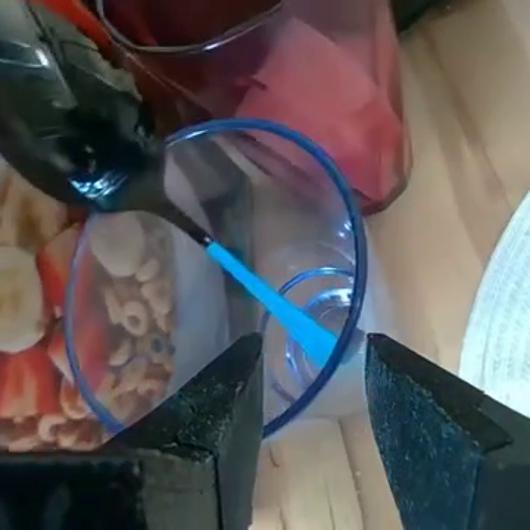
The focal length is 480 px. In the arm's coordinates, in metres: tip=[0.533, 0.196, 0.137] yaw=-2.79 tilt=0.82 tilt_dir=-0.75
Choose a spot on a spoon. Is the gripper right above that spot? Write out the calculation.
Spoon: at (59, 112)
Going straight down, the gripper lands at: (422, 402)
Offset right in the image ≈ -0.056 m
Offset up in the image ≈ 0.062 m
Image right, in the arm's axes = (cos(yaw), sin(yaw)) = (cos(-2.79), sin(-2.79)) = (-0.939, -0.344)
Image up, in the arm's axes = (-sin(yaw), cos(yaw)) = (0.344, -0.939)
Move = offset right × image right + offset up × image up = -0.056 × (-0.939, -0.344) + 0.062 × (0.344, -0.939) = (0.074, -0.039) m
New position = tip + move = (0.533, 0.196) + (0.074, -0.039) = (0.607, 0.157) m
Length of the move = √(0.074² + (-0.039)²) = 0.084 m
Lined up (within 0.02 m)? 0.084 ≥ 0.02, so no
